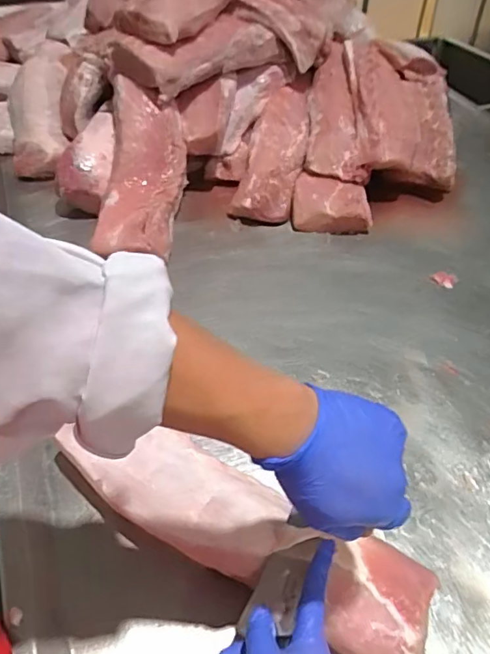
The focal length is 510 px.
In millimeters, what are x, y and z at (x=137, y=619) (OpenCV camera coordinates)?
(-102, 277, 483)

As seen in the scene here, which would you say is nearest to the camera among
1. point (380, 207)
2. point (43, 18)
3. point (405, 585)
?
point (405, 585)

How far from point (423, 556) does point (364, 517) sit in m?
0.25

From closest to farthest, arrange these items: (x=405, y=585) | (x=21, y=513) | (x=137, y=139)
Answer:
(x=405, y=585) → (x=21, y=513) → (x=137, y=139)

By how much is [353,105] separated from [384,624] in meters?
0.89

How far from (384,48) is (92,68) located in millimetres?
595

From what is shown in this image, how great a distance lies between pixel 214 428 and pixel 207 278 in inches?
21.94

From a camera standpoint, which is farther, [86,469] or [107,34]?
[107,34]

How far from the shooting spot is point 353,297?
2.643ft

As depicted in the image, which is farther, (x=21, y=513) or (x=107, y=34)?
(x=107, y=34)

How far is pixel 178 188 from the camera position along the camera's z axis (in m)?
0.92

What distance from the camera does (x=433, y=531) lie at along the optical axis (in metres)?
0.55

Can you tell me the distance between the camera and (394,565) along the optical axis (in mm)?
478

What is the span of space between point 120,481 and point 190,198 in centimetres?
64.9

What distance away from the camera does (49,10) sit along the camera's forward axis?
1.57 meters

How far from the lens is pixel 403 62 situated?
106.8cm

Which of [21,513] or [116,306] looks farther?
[21,513]

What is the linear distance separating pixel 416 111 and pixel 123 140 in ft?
1.90

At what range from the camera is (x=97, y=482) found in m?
0.54

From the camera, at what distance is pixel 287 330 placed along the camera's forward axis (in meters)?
0.76

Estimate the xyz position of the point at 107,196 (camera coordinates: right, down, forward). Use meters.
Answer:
(-0.234, -0.223, 0.881)

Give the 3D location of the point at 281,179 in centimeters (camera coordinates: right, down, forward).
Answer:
(6.8, -27.2, 95.3)

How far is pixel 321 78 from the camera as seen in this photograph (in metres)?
1.08
